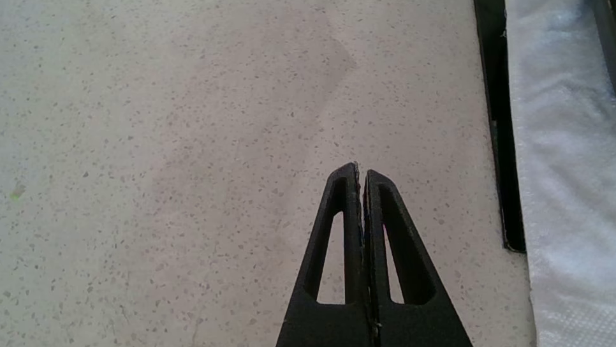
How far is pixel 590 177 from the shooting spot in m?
0.317

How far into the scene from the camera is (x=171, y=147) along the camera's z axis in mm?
335

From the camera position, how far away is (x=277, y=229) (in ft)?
0.987

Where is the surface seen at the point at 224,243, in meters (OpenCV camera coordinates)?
(-0.060, 0.050, 0.294)

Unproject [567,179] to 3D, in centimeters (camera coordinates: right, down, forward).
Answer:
(20.3, 0.5, 31.7)

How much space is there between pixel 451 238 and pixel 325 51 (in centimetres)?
21.2

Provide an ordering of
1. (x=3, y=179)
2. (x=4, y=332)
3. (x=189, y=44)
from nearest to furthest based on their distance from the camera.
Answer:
(x=4, y=332)
(x=3, y=179)
(x=189, y=44)

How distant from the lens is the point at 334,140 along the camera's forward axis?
344 mm

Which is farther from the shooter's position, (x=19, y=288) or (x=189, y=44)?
(x=189, y=44)

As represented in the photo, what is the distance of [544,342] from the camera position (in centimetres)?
26.3

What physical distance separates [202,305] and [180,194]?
3.42 inches

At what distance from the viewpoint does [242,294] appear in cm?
27.6

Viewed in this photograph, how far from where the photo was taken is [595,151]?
1.081ft

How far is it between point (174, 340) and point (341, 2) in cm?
35.8

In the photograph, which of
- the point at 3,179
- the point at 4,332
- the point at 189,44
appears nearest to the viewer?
the point at 4,332

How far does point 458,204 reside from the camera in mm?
315

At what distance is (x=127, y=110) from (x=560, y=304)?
0.364 m

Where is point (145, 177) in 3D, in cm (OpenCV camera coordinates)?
(-12.5, 0.3, 32.1)

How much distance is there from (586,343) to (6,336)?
377 mm

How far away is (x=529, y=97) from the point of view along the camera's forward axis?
364 millimetres

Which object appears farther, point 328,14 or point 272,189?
point 328,14

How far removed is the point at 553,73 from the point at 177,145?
1.106 ft
